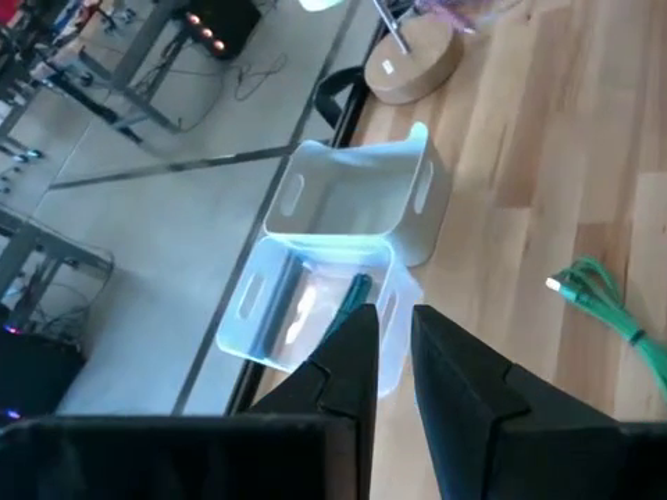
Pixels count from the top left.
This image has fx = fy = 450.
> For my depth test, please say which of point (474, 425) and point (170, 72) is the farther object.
Point (170, 72)
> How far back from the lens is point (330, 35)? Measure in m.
Approx. 2.84 m
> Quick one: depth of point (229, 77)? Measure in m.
Approx. 3.44 m
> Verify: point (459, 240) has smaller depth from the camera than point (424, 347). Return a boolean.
False
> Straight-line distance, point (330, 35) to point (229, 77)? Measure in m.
Approx. 0.97 m
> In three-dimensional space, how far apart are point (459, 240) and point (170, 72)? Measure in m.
Approx. 4.11 m
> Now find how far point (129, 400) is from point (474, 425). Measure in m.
Approx. 2.40 m
